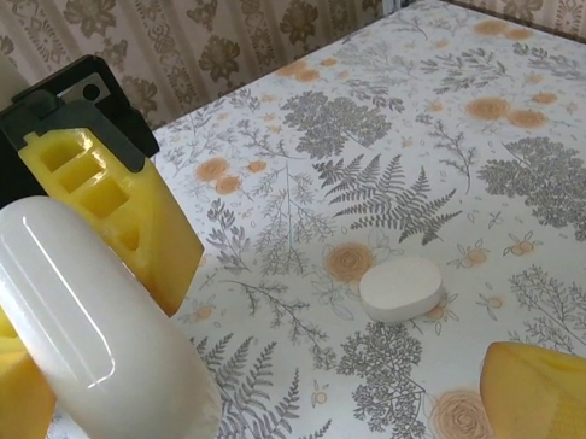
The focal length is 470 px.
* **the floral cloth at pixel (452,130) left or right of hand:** right
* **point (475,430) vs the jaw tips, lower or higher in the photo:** lower
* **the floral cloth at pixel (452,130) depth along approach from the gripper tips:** 39 cm
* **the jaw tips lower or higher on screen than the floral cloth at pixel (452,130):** lower
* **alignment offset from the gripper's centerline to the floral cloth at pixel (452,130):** 20 cm right, 8 cm down
